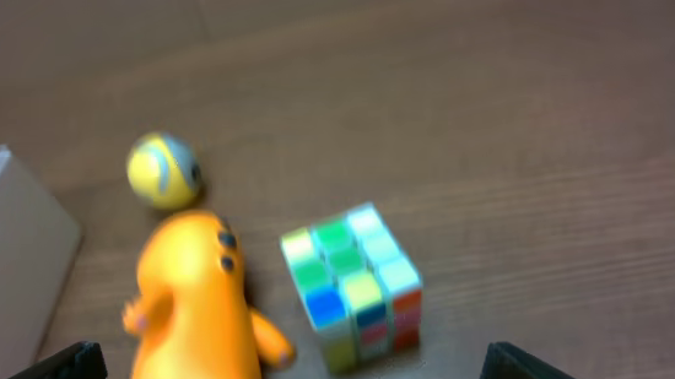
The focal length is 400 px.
Sweeping a sheet leftward across the whole view, which ends up covered first: the coloured puzzle cube at (357,280) or the yellow-green ball at (163,172)?

The coloured puzzle cube.

After mirroring the image left-to-right, would the coloured puzzle cube at (357,280) sit to the left or right of the yellow-green ball at (163,172)?

Left.

Would the lens need a shorter focus distance for the coloured puzzle cube at (357,280) than for the yellow-green ball at (163,172)?

Yes.

For a time-of-flight sensor at the lens, would the coloured puzzle cube at (357,280) or the yellow-green ball at (163,172) return its echo later? Answer the yellow-green ball at (163,172) or the coloured puzzle cube at (357,280).

The yellow-green ball.

